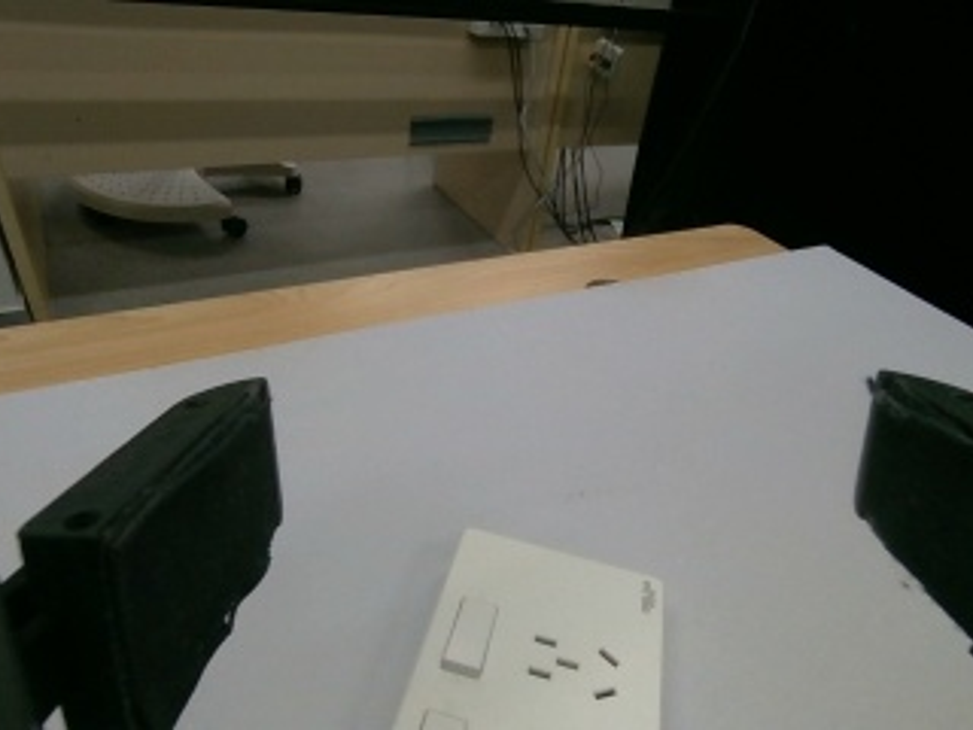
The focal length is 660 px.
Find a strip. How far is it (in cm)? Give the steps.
Location: (539, 652)
Edges: (429, 629), (660, 635)
Apparent span = √((660 − 429)² + (635 − 629)²) = 231 px
True span ≈ 8.7 cm
Distance = focal length × true span / apparent span = 660 × 8.7 / 231 = 24.9 cm
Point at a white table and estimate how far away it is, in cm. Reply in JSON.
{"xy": [703, 396], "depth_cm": 41.8}
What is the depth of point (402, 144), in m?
1.52
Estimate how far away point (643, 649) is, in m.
0.24
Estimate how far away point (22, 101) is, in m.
1.14
